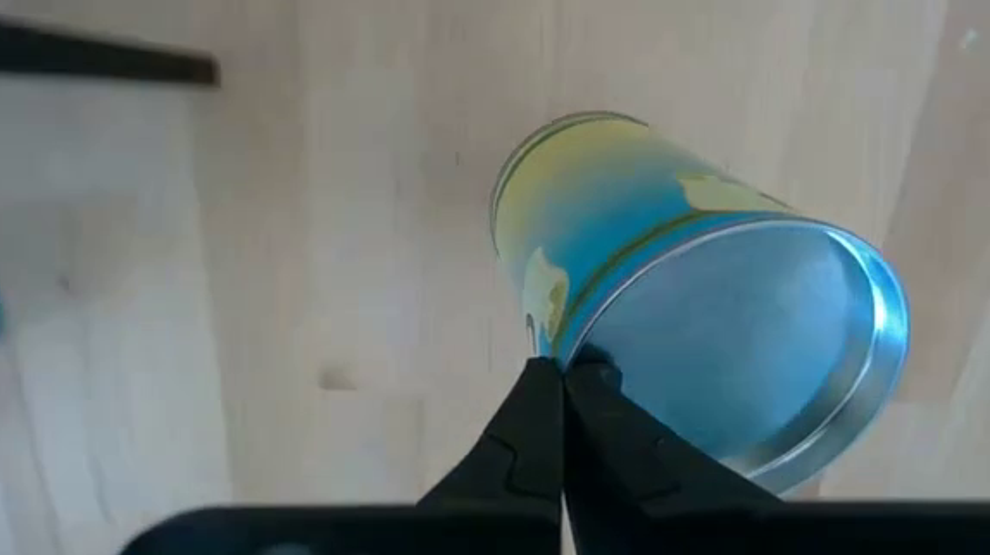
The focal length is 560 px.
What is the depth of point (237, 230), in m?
0.235
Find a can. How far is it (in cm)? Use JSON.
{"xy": [682, 280], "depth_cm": 9.9}
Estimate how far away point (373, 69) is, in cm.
21.4
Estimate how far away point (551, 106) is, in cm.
21.5
